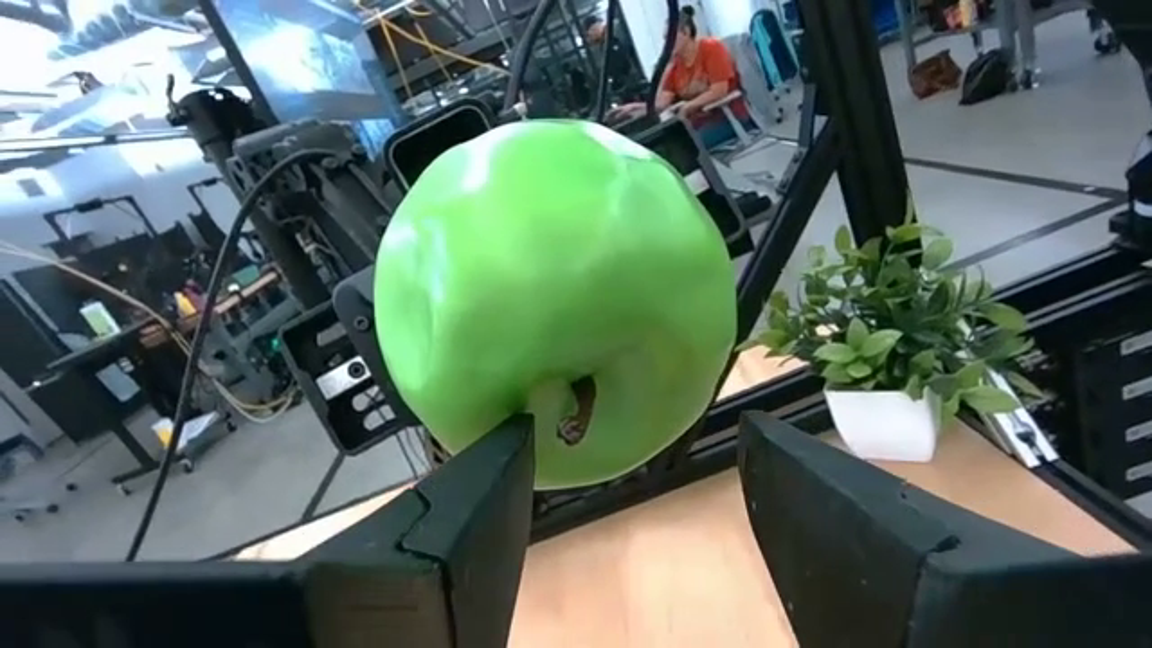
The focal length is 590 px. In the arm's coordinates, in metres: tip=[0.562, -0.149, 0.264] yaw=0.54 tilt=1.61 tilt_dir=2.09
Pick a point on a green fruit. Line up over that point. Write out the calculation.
Green fruit: pixel (558, 279)
Spot straight below the gripper: (634, 432)
Gap right in the picture: about -0.002 m
Gap up in the picture: about -0.005 m, after correcting for the viewing angle (in raw pixels, the point is above the landing spot)
Picture right, in the arm's axes = (cos(yaw), sin(yaw)) = (cos(0.54), sin(0.54)) = (0.858, 0.514)
Picture up, in the arm's axes = (-sin(yaw), cos(yaw)) = (-0.514, 0.858)
Move = gap right * picture right + gap up * picture up = -0.002 * (0.858, 0.514) + (-0.005) * (-0.514, 0.858) = (0.001, -0.005) m
Target = tip + move = (0.562, -0.149) + (0.001, -0.005) = (0.563, -0.154) m
Length of the move = sqrt(0.001^2 + (-0.005)^2) = 0.005 m
Lined up before moving (within 0.02 m)? 0.005 < 0.02, so yes
